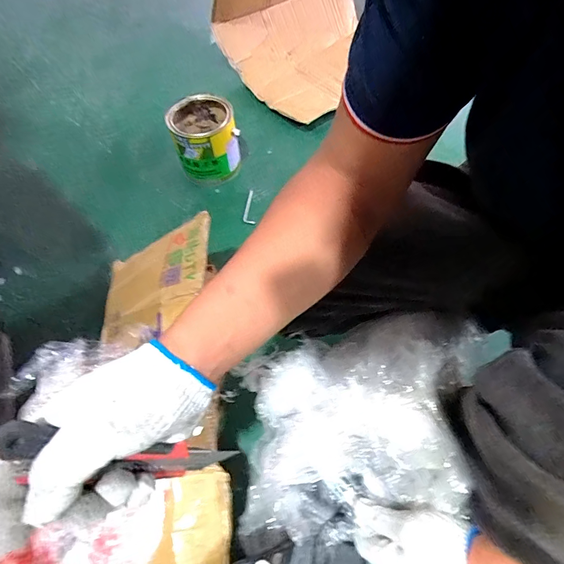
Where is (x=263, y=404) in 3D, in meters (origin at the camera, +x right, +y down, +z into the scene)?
(-0.026, 0.171, 0.495)

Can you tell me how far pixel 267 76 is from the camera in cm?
114.0

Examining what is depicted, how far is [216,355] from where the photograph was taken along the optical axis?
0.277 m

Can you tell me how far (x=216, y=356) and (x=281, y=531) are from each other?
38.9cm

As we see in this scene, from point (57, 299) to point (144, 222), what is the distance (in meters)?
0.261

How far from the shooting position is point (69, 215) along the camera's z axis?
2.914 ft

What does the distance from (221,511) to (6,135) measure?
3.815 ft

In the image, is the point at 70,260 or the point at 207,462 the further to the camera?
the point at 70,260

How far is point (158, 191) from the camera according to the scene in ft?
3.040

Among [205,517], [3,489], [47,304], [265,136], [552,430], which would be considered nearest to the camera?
[552,430]

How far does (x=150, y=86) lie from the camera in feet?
3.695

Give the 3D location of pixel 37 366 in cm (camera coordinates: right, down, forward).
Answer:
(-24.4, 8.4, 35.3)

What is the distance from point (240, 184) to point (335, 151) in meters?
0.649

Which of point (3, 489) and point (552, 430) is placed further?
point (3, 489)

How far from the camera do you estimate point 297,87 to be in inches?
43.85

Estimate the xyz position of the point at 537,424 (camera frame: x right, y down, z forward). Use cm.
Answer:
(15.4, 8.6, 21.3)

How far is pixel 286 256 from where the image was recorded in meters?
0.302

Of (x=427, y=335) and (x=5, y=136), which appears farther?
(x=5, y=136)

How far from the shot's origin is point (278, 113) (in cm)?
104.0

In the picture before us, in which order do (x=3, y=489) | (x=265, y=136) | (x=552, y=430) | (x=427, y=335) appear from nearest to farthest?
(x=552, y=430) < (x=3, y=489) < (x=427, y=335) < (x=265, y=136)

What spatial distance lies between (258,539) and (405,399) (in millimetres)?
319

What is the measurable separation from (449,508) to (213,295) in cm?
35.3

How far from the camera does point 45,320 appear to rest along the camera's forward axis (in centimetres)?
75.2
